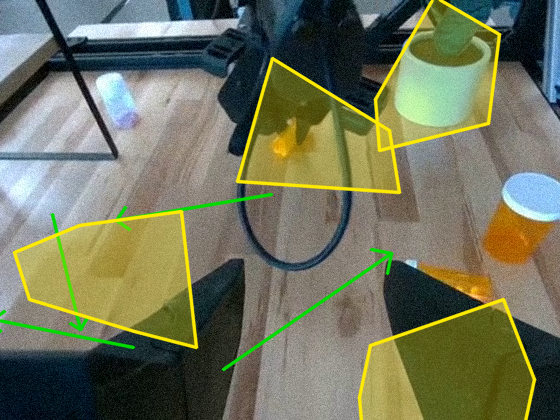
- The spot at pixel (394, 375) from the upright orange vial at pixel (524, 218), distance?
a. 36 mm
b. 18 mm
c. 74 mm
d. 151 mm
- d
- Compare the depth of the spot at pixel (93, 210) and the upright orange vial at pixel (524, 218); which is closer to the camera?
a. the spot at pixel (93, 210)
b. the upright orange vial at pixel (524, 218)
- b
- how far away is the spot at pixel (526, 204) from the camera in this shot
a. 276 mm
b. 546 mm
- a
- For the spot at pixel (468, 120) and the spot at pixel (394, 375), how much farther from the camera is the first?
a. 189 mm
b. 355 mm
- a
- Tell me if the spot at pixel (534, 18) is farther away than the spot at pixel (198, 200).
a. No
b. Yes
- b
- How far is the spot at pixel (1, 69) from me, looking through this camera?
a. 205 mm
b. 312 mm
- b
